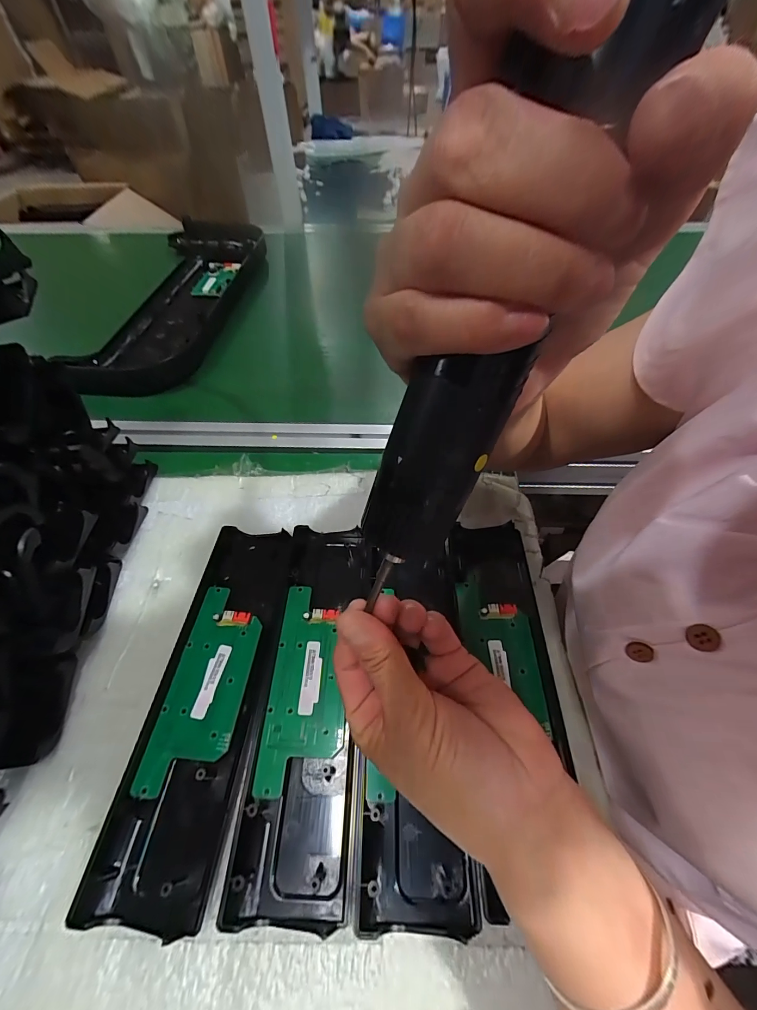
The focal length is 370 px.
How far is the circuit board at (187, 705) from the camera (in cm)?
27.2
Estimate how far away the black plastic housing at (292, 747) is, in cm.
27.3
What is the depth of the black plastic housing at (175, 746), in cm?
26.9
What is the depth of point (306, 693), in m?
0.269
